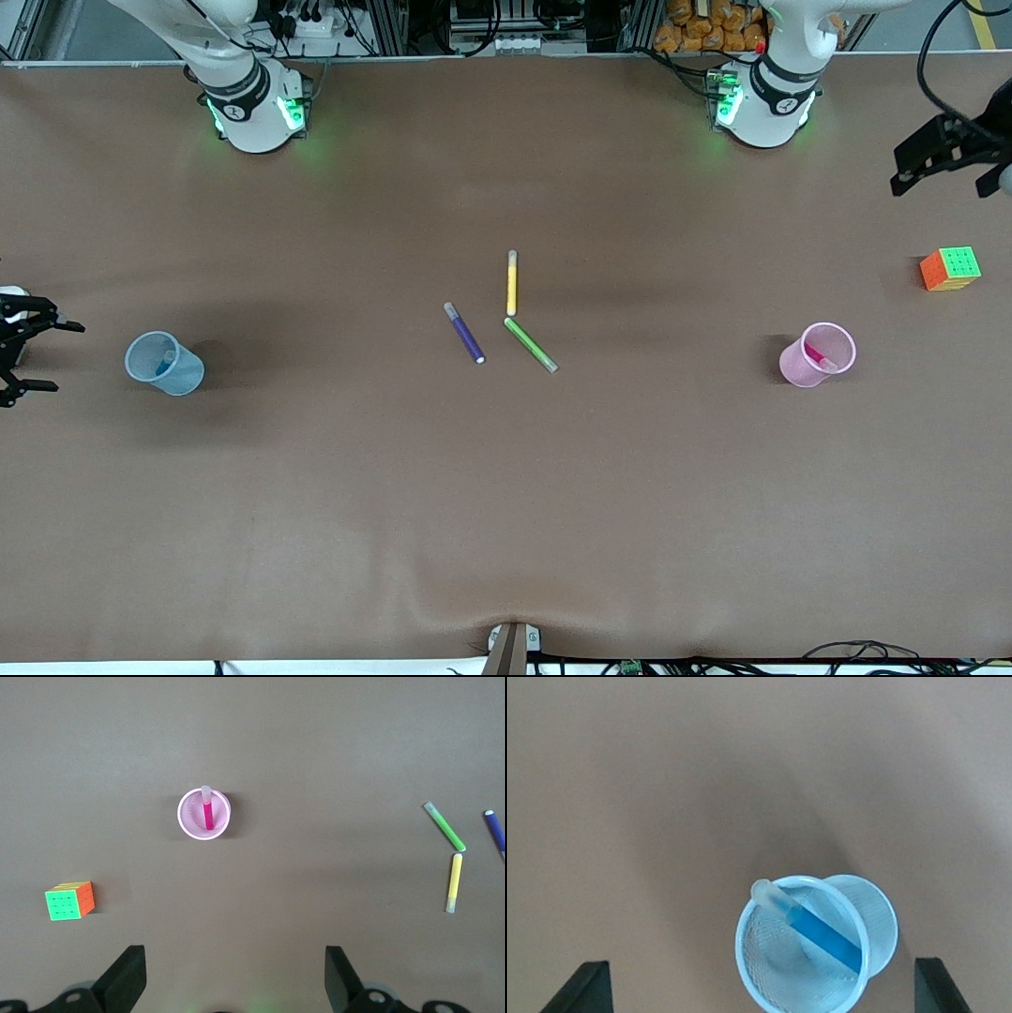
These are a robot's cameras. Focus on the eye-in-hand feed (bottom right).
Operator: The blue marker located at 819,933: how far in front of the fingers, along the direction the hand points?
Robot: 0.164 metres
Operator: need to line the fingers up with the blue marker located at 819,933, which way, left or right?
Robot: right
